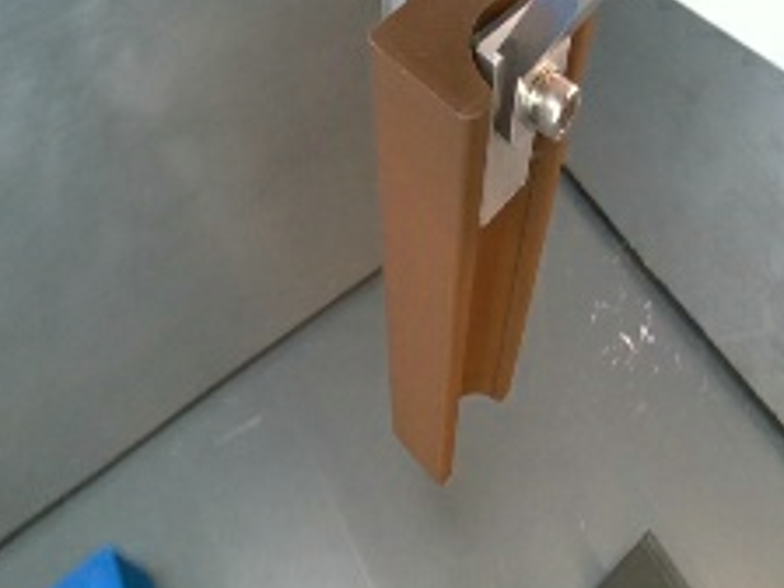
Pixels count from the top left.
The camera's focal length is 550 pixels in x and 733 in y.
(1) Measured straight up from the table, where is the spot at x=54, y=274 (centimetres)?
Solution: 7.6 centimetres
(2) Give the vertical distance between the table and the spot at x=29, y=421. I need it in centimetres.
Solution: 3.8 centimetres
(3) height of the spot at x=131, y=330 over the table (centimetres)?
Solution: 4.5 centimetres
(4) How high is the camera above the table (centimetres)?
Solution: 33.3 centimetres
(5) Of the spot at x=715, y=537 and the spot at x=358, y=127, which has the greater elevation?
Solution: the spot at x=358, y=127
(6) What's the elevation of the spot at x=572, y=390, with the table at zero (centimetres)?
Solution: 0.0 centimetres
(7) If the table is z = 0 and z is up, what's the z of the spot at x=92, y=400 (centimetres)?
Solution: 3.1 centimetres
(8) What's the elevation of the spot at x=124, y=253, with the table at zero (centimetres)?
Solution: 6.9 centimetres
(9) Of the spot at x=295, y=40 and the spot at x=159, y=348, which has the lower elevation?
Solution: the spot at x=159, y=348
